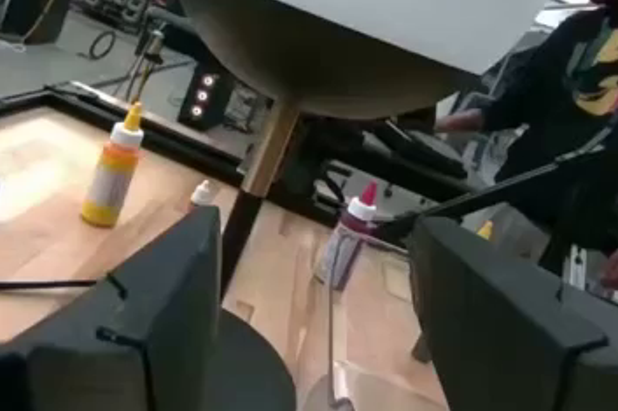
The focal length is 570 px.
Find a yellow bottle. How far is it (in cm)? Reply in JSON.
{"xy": [111, 172], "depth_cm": 55.7}
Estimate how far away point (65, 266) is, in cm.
49.0
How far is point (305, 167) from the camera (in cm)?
81.9
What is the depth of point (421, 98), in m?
0.280
